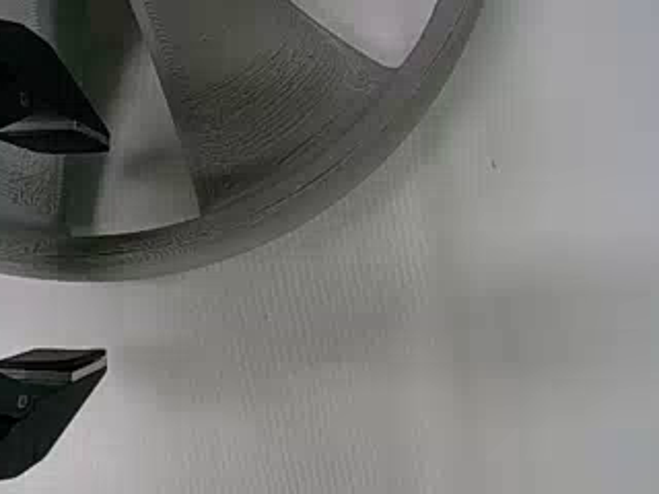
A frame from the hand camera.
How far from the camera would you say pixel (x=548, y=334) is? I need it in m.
Approximately 0.198 m
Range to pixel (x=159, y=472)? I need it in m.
Approximately 0.186 m
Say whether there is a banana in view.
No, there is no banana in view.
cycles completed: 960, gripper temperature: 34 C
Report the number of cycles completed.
960 cycles
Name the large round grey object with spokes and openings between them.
A wheel or spool
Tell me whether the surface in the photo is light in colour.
Yes, it is.
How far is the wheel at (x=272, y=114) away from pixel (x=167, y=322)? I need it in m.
Approximately 0.097 m
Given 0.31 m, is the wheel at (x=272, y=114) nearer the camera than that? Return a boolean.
True
